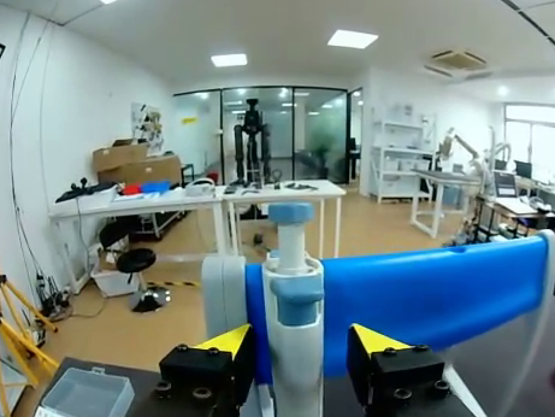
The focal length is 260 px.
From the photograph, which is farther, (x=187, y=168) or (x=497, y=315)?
(x=187, y=168)

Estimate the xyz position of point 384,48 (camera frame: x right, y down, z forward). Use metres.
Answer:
(1.552, -2.503, 3.121)

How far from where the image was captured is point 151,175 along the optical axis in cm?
265.7

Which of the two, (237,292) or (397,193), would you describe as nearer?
(237,292)

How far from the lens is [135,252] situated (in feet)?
5.55

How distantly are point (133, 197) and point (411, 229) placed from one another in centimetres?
308.9

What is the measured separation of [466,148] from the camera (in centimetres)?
204.3

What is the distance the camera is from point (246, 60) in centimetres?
415.2

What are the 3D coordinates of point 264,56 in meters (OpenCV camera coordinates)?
(-0.291, -2.731, 3.995)

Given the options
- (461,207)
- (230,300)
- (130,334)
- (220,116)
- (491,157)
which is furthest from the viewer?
(220,116)

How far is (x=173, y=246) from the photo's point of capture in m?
2.73

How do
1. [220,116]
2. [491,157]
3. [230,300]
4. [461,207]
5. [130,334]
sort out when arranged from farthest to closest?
[220,116] > [461,207] > [491,157] > [130,334] > [230,300]

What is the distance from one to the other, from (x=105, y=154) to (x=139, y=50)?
1824mm

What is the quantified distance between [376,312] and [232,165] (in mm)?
5820

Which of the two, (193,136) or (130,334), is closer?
(130,334)

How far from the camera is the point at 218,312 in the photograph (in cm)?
11.1

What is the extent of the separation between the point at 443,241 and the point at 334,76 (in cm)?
439.7

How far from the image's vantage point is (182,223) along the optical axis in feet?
11.43

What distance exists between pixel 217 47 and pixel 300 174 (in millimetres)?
3388

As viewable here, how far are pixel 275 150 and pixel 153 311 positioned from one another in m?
4.66

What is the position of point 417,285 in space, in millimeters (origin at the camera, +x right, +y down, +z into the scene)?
(77, 41, 121)

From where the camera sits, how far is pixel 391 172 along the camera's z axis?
4078 mm

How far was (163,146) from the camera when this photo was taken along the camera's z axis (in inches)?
185.64
